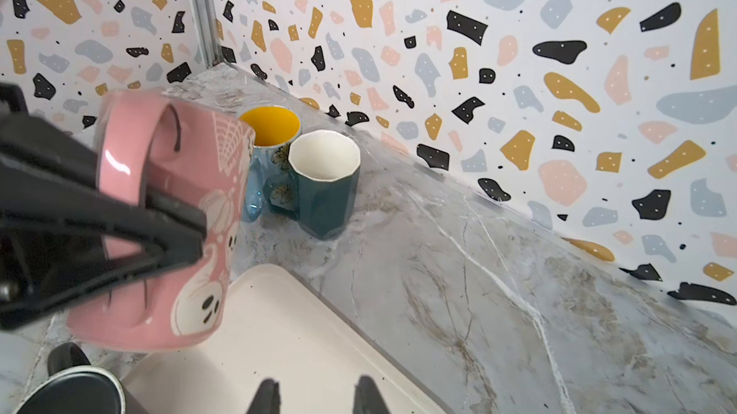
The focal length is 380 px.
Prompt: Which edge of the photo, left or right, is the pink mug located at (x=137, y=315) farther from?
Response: right

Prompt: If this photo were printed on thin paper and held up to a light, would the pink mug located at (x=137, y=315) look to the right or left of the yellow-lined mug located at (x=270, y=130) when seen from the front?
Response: left

